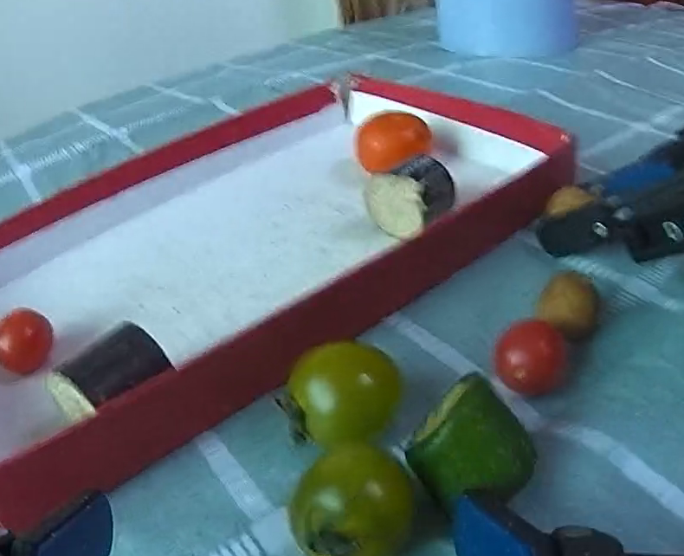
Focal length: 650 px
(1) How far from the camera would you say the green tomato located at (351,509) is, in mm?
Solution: about 152 mm
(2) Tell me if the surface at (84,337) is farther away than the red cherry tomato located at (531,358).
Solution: yes
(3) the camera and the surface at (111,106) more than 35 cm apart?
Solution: yes
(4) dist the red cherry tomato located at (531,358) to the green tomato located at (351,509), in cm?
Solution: about 8.7 cm
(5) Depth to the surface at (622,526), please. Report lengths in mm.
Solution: about 155 mm
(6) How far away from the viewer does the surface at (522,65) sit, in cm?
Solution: about 58.3 cm
